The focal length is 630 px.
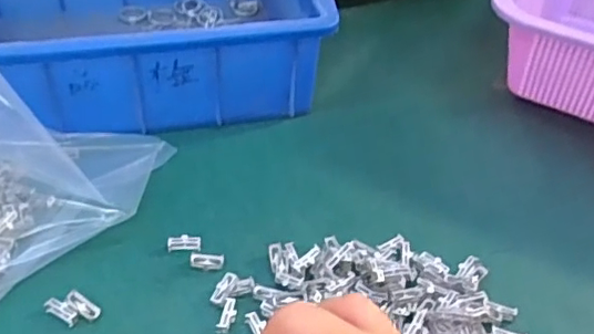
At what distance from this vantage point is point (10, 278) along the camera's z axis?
30.1cm

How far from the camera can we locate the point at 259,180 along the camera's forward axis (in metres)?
0.37

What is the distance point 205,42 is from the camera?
35.9cm

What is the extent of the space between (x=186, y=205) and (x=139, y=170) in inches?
1.31

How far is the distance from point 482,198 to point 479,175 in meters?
0.02

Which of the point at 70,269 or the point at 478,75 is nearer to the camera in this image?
the point at 70,269

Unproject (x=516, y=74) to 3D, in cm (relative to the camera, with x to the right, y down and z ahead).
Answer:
(14.7, -6.2, 42.2)

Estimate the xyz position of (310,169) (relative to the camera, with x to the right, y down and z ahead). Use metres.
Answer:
(0.008, 0.002, 0.377)

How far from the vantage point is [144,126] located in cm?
38.5

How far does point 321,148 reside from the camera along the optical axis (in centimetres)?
39.1

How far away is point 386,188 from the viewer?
369mm

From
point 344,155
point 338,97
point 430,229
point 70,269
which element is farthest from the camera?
point 338,97

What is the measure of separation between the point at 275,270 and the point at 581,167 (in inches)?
8.22

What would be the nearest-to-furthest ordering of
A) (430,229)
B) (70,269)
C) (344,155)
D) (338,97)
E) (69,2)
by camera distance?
(70,269), (430,229), (344,155), (338,97), (69,2)

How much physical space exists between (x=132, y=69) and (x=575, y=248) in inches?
10.41

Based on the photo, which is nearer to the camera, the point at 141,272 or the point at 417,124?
the point at 141,272

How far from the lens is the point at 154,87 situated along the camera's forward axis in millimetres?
370

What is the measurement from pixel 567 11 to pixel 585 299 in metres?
0.28

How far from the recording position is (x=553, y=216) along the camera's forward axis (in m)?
0.36

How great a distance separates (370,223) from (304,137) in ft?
0.27

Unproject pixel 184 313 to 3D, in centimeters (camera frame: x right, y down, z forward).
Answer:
(-5.3, 6.9, 29.6)

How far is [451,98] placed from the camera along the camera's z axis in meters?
0.44

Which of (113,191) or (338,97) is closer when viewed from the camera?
(113,191)
